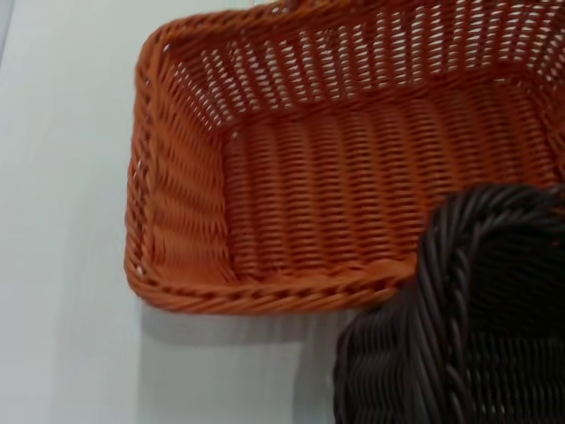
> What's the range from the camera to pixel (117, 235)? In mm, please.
472 mm
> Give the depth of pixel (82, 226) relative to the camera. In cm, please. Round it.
48 cm
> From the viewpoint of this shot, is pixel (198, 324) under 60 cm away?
yes
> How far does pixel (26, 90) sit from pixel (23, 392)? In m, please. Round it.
0.30 m
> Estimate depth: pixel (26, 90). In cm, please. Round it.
55 cm
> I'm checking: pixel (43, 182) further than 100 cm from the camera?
no
